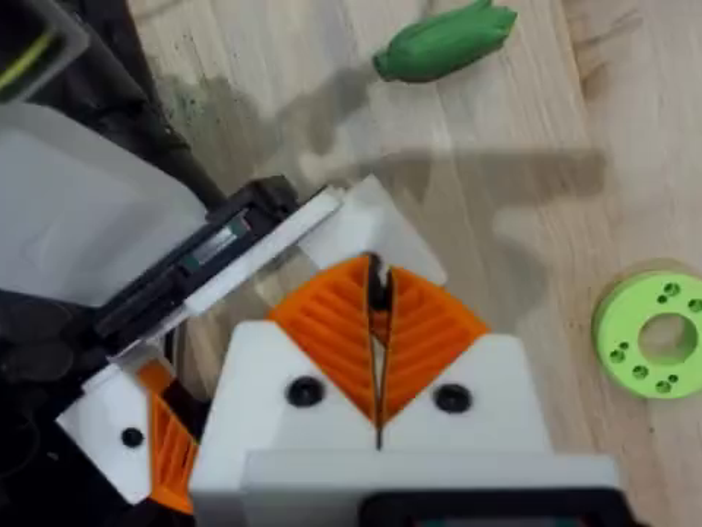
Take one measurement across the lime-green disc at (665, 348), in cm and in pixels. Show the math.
Actual span ≈ 8.9 cm
Opposite edges: (665, 271), (665, 397)
Apparent span = 397 - 271 = 126 px
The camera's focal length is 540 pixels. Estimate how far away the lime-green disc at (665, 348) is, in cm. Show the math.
Distance = focal length × actual span / apparent span = 540 × 8.9 / 126 = 38.1 cm
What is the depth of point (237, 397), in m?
0.141
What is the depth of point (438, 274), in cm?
22.2
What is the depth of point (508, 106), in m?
0.364
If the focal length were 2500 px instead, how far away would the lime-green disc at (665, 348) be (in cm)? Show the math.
Distance = focal length × actual span / apparent span = 2500 × 8.9 / 126 = 176.6 cm
